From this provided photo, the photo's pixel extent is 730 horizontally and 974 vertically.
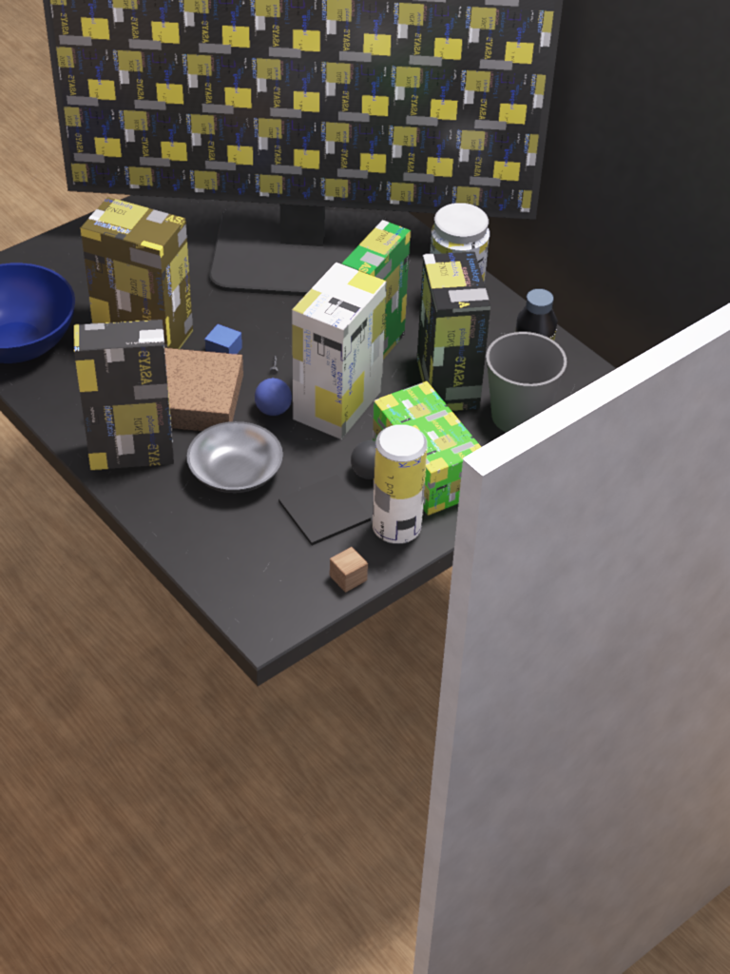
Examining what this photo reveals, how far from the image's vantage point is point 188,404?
1.839m

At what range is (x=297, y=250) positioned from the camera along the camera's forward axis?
6.802 feet

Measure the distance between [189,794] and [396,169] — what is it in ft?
2.953

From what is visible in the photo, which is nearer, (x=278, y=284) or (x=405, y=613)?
(x=278, y=284)

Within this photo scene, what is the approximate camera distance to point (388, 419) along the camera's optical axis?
178.4 centimetres

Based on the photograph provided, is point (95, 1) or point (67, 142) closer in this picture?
point (95, 1)

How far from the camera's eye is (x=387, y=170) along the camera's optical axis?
1978 mm

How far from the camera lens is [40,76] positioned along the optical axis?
347.2cm

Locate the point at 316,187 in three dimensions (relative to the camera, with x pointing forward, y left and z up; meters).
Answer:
(2.003, 0.059, 0.369)

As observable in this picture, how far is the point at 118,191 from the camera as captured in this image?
6.653 feet

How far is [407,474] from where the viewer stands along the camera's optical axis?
5.459 feet

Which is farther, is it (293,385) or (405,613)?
(405,613)

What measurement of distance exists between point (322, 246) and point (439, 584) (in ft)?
2.159

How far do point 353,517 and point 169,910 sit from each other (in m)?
0.678

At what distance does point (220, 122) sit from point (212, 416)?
37.1cm

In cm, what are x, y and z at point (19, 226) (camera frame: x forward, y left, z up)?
(311.2, 66.2, 49.8)

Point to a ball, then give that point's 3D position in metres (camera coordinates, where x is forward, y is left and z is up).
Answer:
(273,397), at (1.847, 0.104, 0.102)

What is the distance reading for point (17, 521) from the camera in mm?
2589

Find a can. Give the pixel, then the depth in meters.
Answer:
(399, 483), 1.673 meters
